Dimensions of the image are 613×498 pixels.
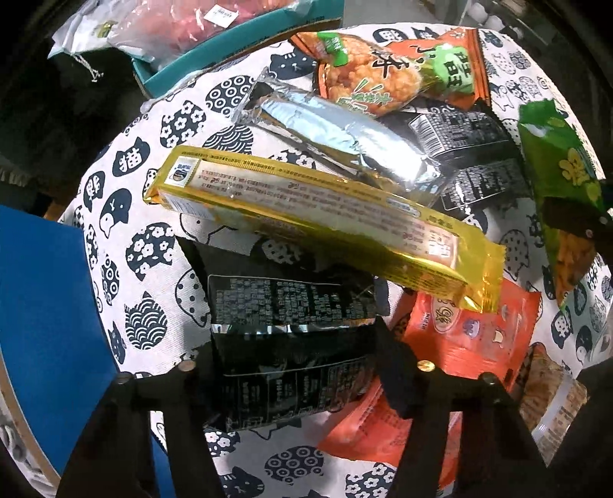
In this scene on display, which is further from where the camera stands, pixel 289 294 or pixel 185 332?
pixel 185 332

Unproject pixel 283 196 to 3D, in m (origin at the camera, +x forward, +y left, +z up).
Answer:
(0.103, 0.010, 0.028)

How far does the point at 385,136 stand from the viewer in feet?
0.363

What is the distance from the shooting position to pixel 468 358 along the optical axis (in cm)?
9.7

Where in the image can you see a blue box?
[46, 326]

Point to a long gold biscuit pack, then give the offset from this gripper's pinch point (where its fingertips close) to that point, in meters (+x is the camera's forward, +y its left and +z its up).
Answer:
(318,221), offset (-0.031, -0.006, 0.050)

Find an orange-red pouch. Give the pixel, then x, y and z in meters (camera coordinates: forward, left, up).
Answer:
(452, 353), at (0.101, -0.079, -0.051)

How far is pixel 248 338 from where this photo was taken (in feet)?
0.259

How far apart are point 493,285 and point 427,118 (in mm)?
111

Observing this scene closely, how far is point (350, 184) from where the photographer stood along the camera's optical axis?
0.337 ft

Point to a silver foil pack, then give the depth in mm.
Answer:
[341,137], 117 mm

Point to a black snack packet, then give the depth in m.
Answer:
[291, 345], 0.086 m

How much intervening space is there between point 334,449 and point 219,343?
104 mm

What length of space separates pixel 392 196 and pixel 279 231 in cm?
5.6

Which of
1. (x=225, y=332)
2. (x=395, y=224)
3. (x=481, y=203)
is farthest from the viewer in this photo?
(x=481, y=203)

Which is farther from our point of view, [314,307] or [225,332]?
[314,307]

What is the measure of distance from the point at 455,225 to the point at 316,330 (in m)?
0.082

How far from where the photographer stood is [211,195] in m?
0.107

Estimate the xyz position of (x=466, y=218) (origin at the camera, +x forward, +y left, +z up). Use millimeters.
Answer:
(138, -116, 29)

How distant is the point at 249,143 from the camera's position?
147 mm

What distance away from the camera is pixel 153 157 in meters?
0.143

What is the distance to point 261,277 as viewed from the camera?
9.4 cm
